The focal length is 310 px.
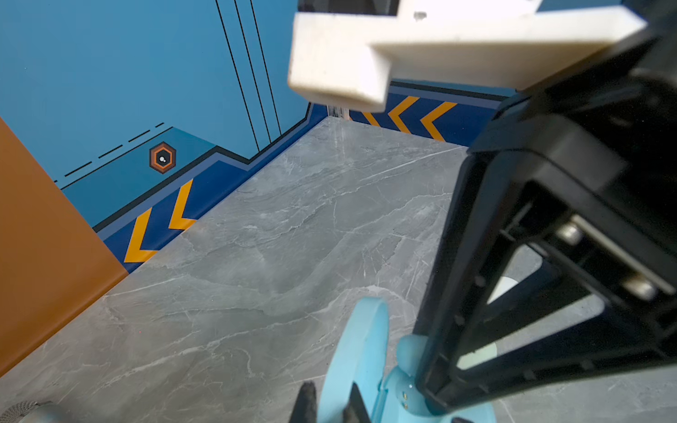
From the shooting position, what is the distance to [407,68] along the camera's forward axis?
0.325 feet

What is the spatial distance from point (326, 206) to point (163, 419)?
0.352 metres

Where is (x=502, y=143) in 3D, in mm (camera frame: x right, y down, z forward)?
(48, -19, 93)

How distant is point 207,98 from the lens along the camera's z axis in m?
0.530

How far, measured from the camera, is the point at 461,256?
0.307 ft

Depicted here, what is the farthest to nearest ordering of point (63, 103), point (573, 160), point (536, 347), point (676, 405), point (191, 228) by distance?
point (191, 228) → point (63, 103) → point (676, 405) → point (536, 347) → point (573, 160)

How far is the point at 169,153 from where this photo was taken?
498 millimetres

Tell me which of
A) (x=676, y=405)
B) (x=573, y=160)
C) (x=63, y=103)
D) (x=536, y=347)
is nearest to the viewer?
(x=573, y=160)

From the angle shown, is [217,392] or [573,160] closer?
[573,160]

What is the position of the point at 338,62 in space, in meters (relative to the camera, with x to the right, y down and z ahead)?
(0.000, -0.041, 0.092)

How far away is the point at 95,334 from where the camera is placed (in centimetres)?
39.4

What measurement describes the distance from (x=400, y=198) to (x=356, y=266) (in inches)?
6.18

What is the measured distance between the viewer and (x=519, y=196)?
3.10 inches

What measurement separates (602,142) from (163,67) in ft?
1.749

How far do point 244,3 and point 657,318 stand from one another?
2.088 ft

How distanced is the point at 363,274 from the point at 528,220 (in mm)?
357

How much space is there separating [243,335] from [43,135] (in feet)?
1.077

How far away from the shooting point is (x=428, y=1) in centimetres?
9.3

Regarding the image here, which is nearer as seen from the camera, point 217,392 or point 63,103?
point 217,392

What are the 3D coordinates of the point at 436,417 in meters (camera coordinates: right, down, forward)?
(0.034, 0.067, 0.106)

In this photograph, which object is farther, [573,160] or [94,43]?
[94,43]

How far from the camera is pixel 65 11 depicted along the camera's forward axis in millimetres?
351

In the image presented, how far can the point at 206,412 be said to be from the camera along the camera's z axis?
0.316 m
